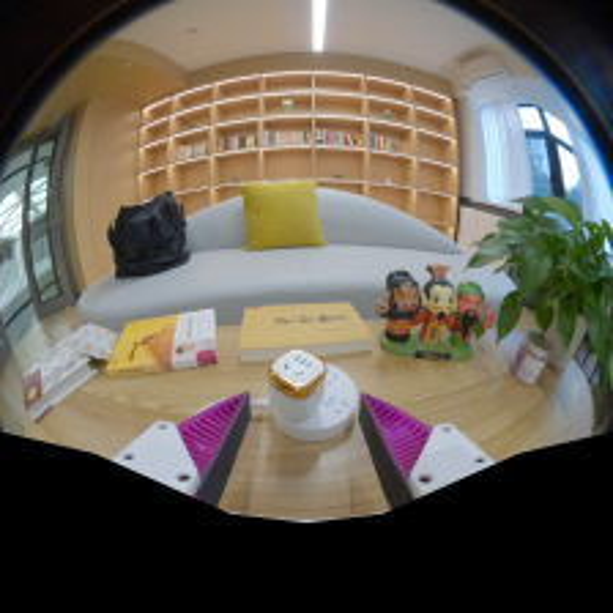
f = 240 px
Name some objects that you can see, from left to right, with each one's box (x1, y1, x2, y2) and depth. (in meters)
- light gray sofa: [77, 189, 514, 331]; 1.223 m
- black leather bag: [107, 192, 189, 279]; 0.762 m
- yellow hardcover book: [107, 309, 219, 375]; 0.350 m
- wooden bookshelf: [140, 71, 460, 238]; 2.147 m
- yellow hardcover book: [238, 304, 372, 361]; 0.378 m
- yellow pillow: [241, 181, 326, 249]; 1.102 m
- round white power strip: [271, 364, 358, 441]; 0.227 m
- colorful figurine: [375, 271, 421, 342]; 0.330 m
- colorful figurine: [410, 265, 457, 345]; 0.320 m
- colorful figurine: [452, 282, 495, 345]; 0.311 m

